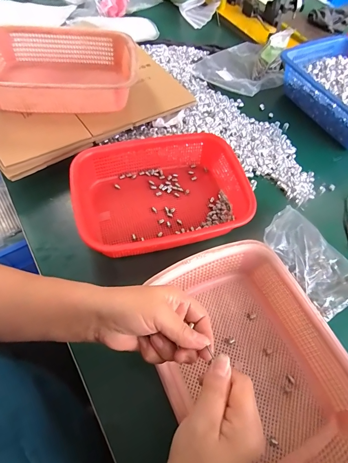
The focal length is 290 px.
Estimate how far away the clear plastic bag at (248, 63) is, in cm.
75.9
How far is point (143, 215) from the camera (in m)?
0.487
